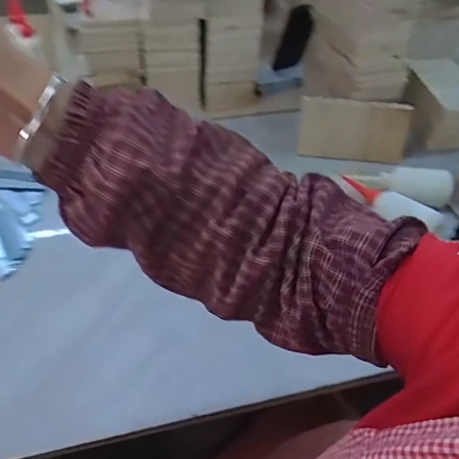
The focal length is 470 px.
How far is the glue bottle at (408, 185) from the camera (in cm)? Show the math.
Endpoints: (352, 174), (447, 204)
Physical span ≈ 17.1 cm
Apparent span = √((447 − 352)² + (204 − 174)²) = 100 px
Depth = focal length × physical span / apparent span = 470 × 17.1 / 100 = 80.4 cm
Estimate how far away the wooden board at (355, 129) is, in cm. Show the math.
Endpoints: (298, 126), (408, 135)
Physical span ≈ 20.9 cm
Apparent span = √((408 − 298)² + (135 − 126)²) = 110 px
Depth = focal length × physical span / apparent span = 470 × 20.9 / 110 = 89.3 cm
